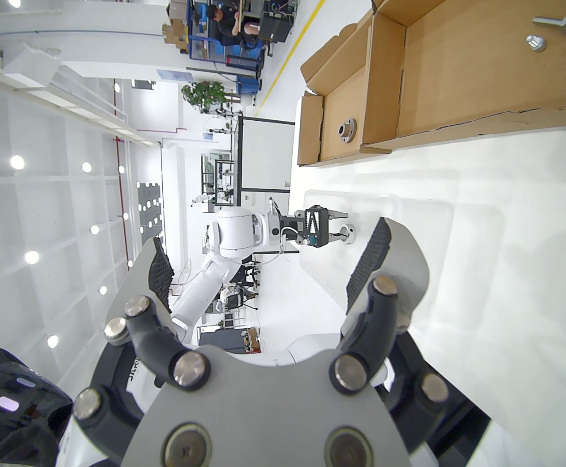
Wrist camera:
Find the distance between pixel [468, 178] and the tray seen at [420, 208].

approx. 0.079 m

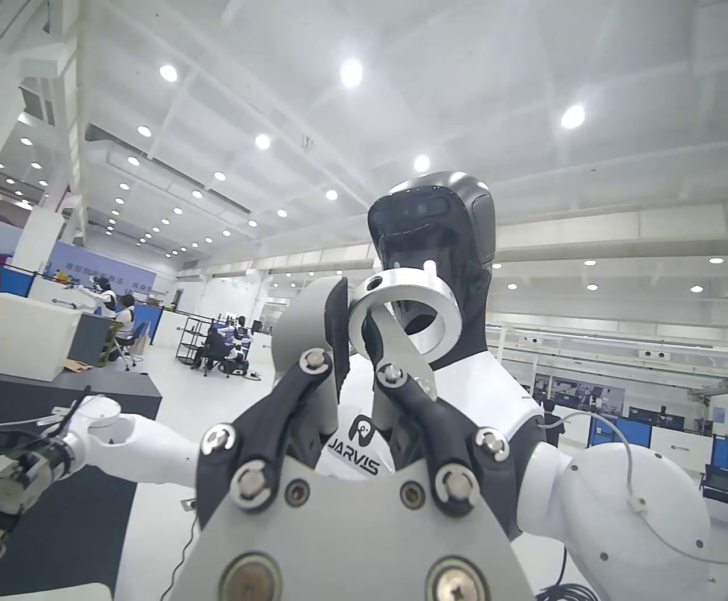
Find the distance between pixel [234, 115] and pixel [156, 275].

approx. 4.539 m

